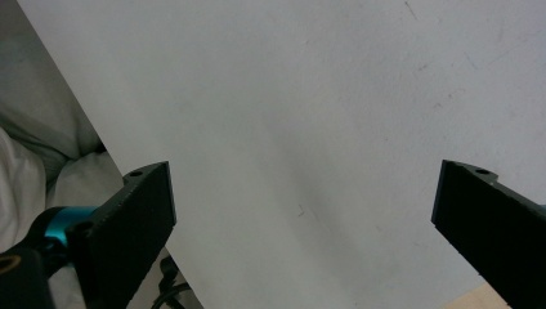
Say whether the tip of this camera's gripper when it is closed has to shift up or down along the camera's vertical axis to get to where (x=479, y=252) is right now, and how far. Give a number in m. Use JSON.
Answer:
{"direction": "down", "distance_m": 0.022}

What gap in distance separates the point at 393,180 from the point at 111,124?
208 mm

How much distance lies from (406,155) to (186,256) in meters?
0.171

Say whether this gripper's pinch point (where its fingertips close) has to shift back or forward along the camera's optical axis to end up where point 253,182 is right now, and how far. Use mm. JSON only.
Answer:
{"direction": "forward", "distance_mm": 87}

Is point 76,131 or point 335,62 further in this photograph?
point 76,131

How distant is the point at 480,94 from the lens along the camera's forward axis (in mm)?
183

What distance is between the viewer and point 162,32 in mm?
207

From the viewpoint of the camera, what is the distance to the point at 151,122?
8.14 inches

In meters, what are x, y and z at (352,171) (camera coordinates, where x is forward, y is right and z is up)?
(0.192, 0.055, -0.012)

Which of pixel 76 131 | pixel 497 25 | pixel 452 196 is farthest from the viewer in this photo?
pixel 76 131

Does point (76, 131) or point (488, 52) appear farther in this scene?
point (76, 131)

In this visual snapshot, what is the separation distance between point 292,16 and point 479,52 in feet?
0.415

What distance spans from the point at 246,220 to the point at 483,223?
14.7 centimetres

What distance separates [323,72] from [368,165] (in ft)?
0.232

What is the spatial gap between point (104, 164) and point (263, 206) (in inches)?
10.34

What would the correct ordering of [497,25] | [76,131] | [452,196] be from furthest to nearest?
1. [76,131]
2. [497,25]
3. [452,196]

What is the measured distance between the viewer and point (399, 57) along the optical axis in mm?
188

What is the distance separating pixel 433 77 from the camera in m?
0.186

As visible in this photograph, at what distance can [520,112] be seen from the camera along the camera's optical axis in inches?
7.10

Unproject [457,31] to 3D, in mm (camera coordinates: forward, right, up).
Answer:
(185, 123, 82)

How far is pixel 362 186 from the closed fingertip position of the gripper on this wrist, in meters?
0.096

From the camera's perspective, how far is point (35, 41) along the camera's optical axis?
0.344m

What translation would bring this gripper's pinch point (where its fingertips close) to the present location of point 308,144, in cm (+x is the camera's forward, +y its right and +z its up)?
(8.2, 1.6, 1.3)

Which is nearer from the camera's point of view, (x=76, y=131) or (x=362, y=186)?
(x=362, y=186)

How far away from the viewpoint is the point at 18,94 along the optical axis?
1.129 ft

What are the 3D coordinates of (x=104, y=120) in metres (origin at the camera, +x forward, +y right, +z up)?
(0.210, -0.127, 0.026)

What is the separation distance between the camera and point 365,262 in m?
0.191
